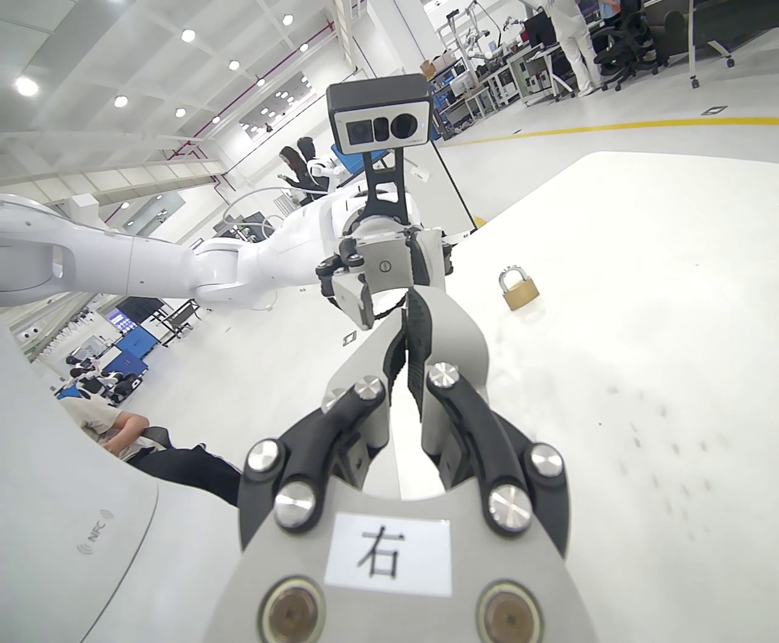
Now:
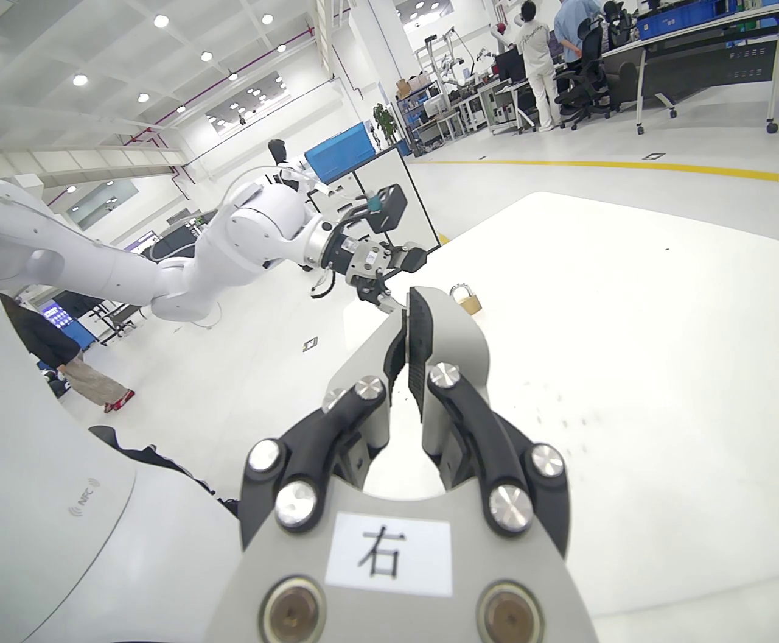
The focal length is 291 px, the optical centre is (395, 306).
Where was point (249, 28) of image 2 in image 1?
[271, 32]
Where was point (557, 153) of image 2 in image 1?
[600, 118]
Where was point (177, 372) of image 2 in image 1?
[228, 371]
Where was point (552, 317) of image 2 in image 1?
[631, 302]
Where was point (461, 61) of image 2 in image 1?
[487, 33]
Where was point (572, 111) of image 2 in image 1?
[615, 70]
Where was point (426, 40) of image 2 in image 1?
[448, 16]
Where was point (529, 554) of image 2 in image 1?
on the gripper
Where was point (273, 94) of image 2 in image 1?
[300, 95]
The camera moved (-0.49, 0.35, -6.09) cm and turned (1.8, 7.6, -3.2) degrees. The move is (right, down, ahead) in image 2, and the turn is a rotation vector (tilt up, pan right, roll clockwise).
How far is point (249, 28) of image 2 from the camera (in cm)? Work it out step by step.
Match in image 1: (271, 32)
Lens distortion: too large to triangulate
Depth ≈ 452.0 cm
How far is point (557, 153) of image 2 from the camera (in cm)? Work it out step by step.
Match in image 1: (600, 118)
Lens distortion: too large to triangulate
Depth ≈ 306.2 cm
